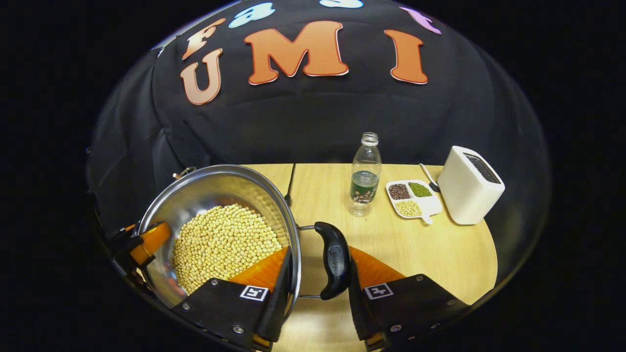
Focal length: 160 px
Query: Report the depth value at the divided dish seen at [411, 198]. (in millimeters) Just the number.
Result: 402
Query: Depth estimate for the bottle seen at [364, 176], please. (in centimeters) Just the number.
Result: 29.3
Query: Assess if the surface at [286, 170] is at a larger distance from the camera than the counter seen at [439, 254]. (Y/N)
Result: Y
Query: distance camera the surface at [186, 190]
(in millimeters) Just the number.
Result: 195
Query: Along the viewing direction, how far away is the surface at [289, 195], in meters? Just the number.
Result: 0.467
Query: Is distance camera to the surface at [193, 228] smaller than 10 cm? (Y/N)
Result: N
